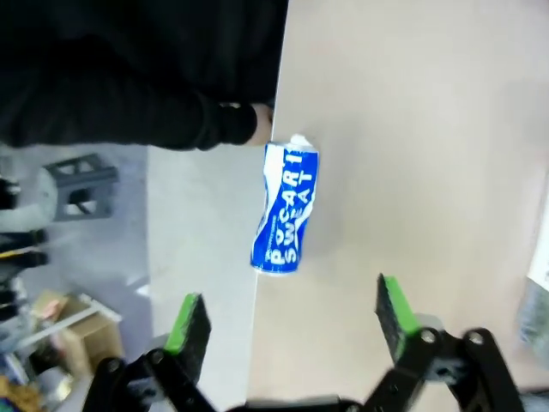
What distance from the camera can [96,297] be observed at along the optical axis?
1.964 metres

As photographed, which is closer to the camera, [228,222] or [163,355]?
[163,355]

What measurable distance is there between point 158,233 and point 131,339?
2.945ft

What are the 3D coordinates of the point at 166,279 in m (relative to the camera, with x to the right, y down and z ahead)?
(-0.602, 0.380, 1.624)

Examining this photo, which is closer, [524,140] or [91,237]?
[524,140]

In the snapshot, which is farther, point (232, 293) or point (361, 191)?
point (232, 293)

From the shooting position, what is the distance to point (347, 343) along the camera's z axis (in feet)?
1.077

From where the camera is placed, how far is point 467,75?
0.240 meters

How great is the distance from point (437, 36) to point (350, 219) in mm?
210

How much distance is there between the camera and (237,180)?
136.9cm

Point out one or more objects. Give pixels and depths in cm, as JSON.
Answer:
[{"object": "blue can", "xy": [286, 207], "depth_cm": 29.0}]

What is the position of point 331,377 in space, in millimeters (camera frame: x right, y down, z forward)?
(69, 206, 343)

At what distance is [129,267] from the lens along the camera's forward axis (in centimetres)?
174.1

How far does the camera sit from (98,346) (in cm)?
176.2

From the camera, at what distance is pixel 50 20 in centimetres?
19.1

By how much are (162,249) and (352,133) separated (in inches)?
59.14

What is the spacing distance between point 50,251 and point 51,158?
31.88 inches

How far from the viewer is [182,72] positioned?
33.5 cm
